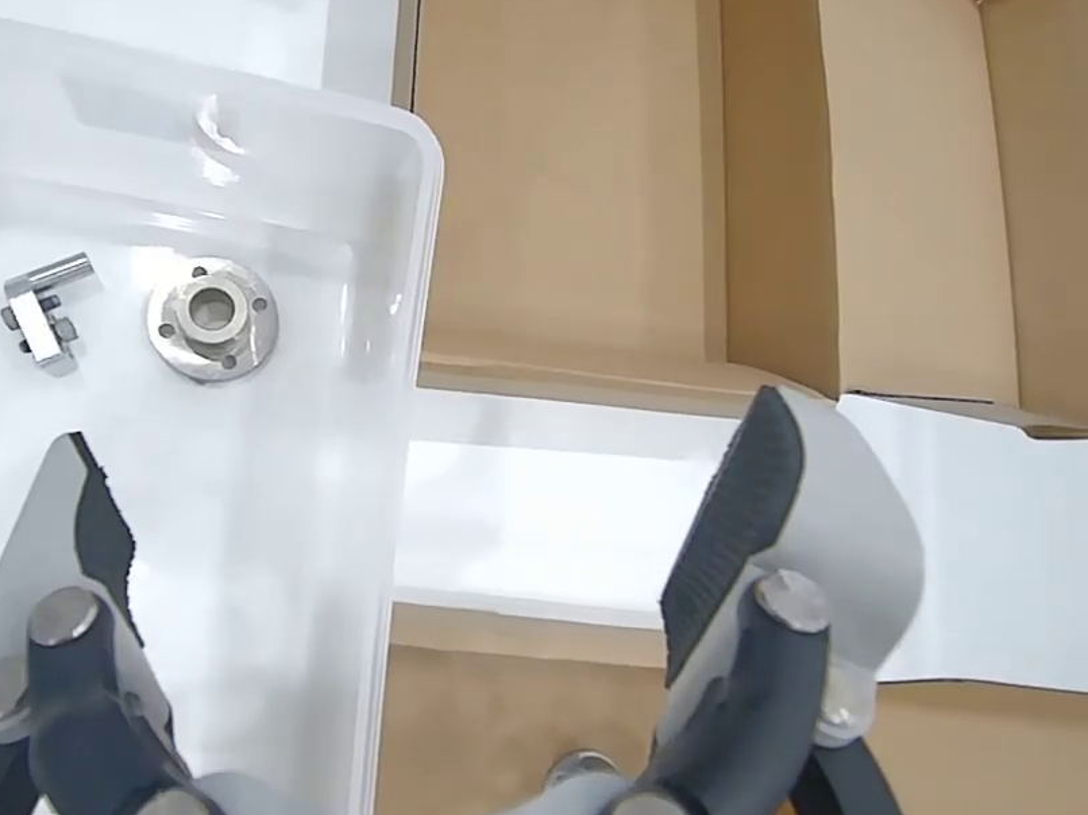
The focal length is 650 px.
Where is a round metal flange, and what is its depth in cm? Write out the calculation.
Location: (212, 321)
Edge pixels: (170, 364), (258, 276)
Size in the image = √((258 − 170)² + (364 − 276)²) = 124 px
Actual size ≈ 5.5 cm
Depth = focal length × actual size ÷ size in the image = 650 × 5.5 ÷ 124 = 28.8 cm
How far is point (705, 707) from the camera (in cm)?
7.1
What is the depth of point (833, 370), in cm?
30.6
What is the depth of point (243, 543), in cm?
28.8
